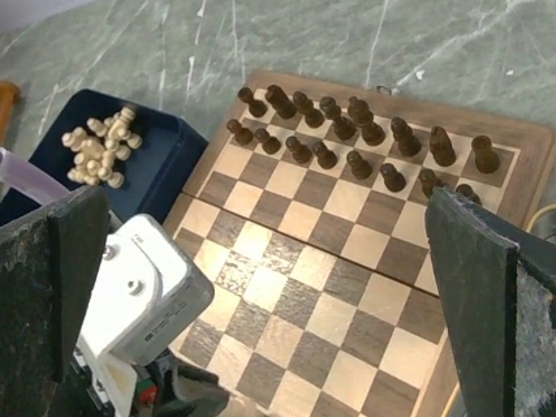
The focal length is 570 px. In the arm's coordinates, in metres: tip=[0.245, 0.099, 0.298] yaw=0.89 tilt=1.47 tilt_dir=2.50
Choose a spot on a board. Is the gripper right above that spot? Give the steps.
Board: pixel (332, 215)
Where the gripper would land: (468, 388)
Offset right in the picture ≈ -0.078 m
Offset up in the picture ≈ 0.128 m
Picture right, in the arm's axes = (cos(yaw), sin(yaw)) = (cos(0.89), sin(0.89)) = (0.629, 0.777)
Picture up, in the arm's axes = (-sin(yaw), cos(yaw)) = (-0.777, 0.629)
Move = offset right · picture right + offset up · picture up = -0.078 · (0.629, 0.777) + 0.128 · (-0.777, 0.629) = (-0.149, 0.020) m
Target = tip + move = (0.245, 0.099) + (-0.149, 0.020) = (0.096, 0.119) m
Length of the move = √((-0.149)² + 0.020²) = 0.150 m
Lined up (within 0.02 m)? 0.150 ≥ 0.02, so no
